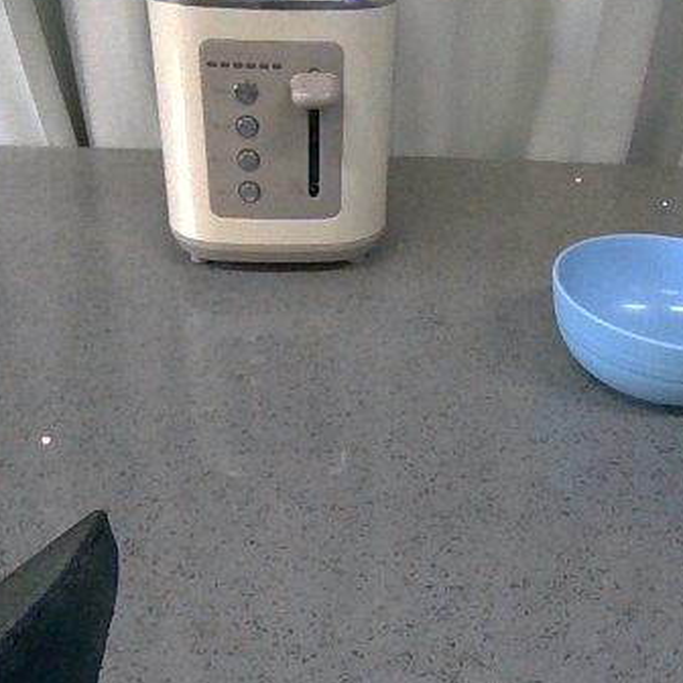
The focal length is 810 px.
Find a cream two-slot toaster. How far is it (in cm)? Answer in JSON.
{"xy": [271, 33], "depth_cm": 46.2}
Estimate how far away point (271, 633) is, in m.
0.304
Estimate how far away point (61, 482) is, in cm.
37.0
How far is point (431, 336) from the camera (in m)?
0.494
